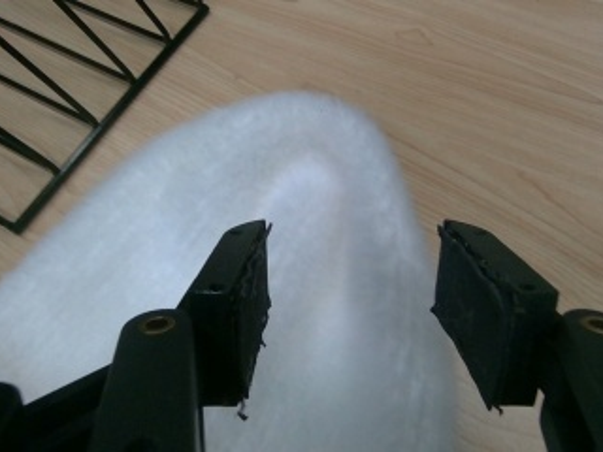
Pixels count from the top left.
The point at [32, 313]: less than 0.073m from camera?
No.
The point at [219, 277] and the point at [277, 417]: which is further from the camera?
As for the point at [219, 277] and the point at [277, 417], the farther away is the point at [277, 417].
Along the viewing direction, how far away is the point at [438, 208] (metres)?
The depth of the point at [438, 208] is 0.183m.
